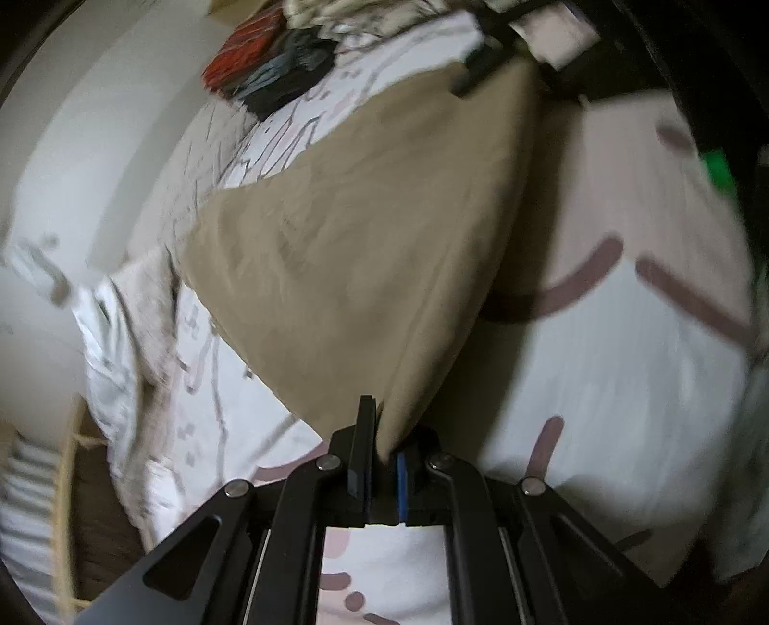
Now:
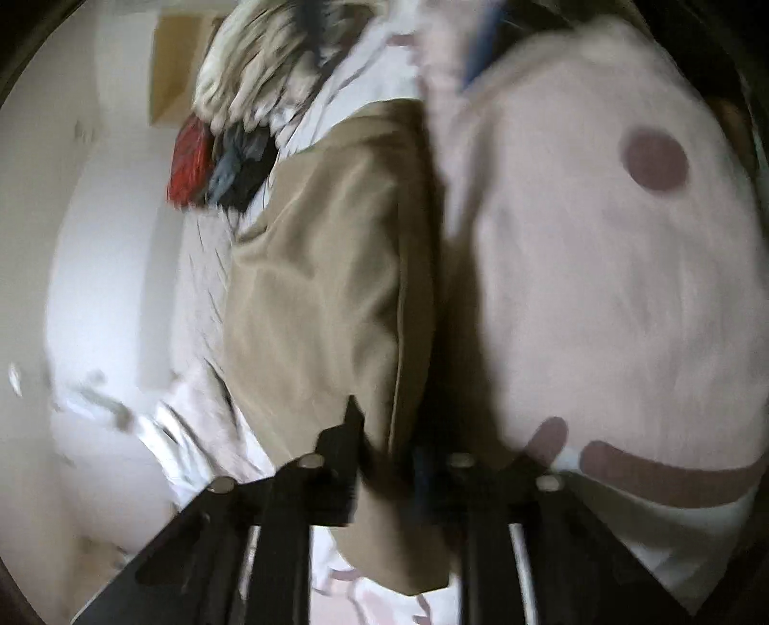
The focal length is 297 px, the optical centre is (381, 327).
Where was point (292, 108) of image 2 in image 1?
[371, 37]
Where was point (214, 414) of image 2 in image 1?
[156, 302]
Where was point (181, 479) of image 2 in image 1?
[100, 362]
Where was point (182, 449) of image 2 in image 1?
[112, 331]
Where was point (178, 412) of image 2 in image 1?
[121, 291]
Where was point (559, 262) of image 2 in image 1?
[615, 184]
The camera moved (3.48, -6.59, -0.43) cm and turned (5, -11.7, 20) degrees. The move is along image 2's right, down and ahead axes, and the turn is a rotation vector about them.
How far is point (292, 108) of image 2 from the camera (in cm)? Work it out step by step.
Same point in image 1: (371, 37)
Lens distortion: too large to triangulate
Depth by eye ≈ 32.8 cm
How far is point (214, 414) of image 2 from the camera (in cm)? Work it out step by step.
Same point in image 1: (156, 302)
Lens distortion: too large to triangulate
Depth by eye ≈ 66.4 cm
